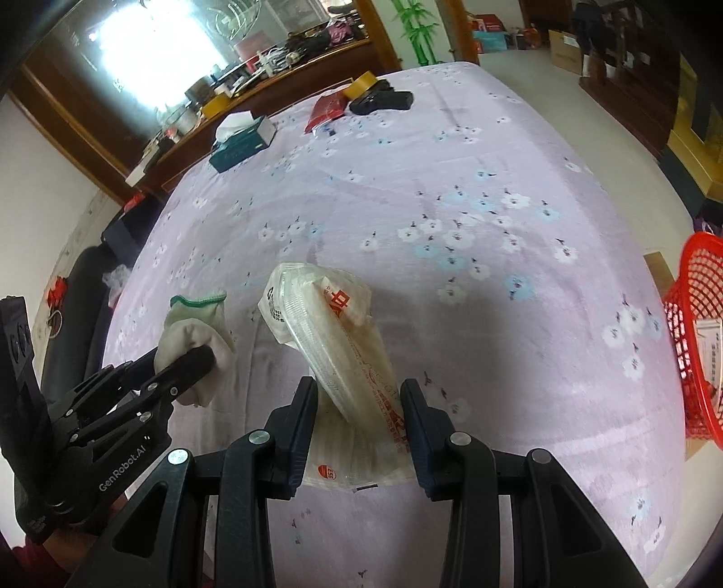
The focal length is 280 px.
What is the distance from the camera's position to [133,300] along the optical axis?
0.46 metres

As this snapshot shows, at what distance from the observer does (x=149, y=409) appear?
10.5cm

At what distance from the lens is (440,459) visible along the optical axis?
0.07 metres

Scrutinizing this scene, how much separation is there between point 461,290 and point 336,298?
0.13 metres

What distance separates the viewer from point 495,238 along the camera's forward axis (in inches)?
8.19

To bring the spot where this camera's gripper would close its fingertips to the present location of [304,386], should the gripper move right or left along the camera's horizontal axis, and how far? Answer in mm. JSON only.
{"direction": "left", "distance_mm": 22}

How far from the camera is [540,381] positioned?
151mm

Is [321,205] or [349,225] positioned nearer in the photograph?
[349,225]

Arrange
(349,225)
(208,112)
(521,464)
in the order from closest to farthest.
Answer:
(521,464) → (349,225) → (208,112)

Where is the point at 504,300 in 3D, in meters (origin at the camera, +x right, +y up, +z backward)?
(0.110, 0.009, -0.185)

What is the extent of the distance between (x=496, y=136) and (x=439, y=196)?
0.441 ft

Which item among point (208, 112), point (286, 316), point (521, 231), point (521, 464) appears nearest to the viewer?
point (521, 464)

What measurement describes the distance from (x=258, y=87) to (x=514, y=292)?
0.90m

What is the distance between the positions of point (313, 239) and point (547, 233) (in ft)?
0.77

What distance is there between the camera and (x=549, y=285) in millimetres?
173

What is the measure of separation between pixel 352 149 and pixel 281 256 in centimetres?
19.6

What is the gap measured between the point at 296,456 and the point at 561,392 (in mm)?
166

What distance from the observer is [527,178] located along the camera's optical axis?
8.56 inches

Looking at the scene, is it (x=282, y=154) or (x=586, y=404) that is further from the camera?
(x=282, y=154)

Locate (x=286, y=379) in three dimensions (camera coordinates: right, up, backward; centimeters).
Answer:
(-6.1, -5.8, -23.2)

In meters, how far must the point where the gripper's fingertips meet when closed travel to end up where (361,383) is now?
0.03

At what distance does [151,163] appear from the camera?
801 mm

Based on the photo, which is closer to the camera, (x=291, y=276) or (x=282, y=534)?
(x=291, y=276)

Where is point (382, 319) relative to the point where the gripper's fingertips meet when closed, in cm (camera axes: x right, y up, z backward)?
(2.0, 3.1, -9.1)

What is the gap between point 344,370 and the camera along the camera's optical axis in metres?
0.10

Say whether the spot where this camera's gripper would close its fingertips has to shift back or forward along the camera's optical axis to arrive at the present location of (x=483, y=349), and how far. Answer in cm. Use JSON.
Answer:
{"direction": "forward", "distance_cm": 4.9}

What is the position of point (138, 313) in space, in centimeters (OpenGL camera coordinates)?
(-42.5, -0.1, -42.1)
